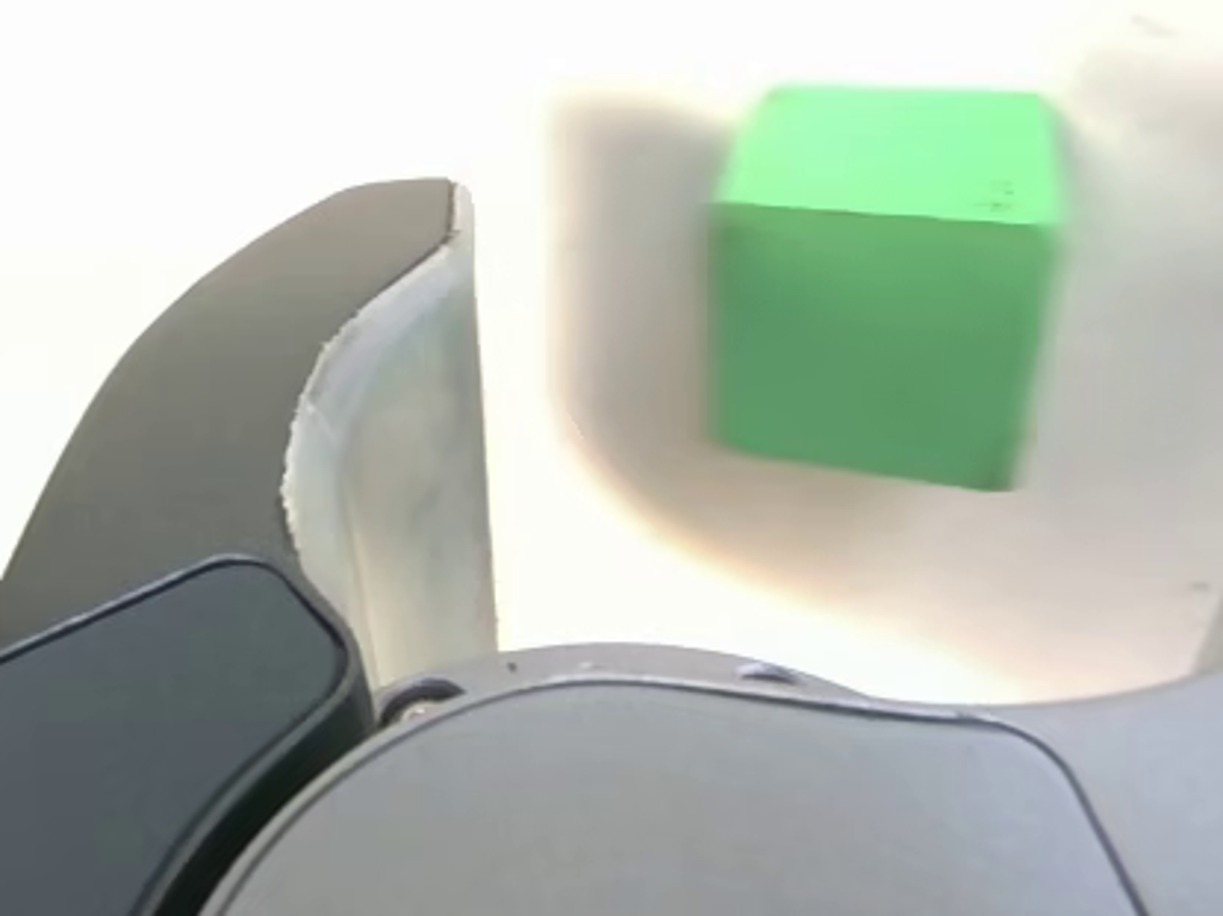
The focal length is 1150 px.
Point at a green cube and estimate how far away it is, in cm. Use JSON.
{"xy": [888, 222], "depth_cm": 13.9}
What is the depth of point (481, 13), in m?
0.186
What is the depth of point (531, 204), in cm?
20.1
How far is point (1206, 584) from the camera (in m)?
0.192
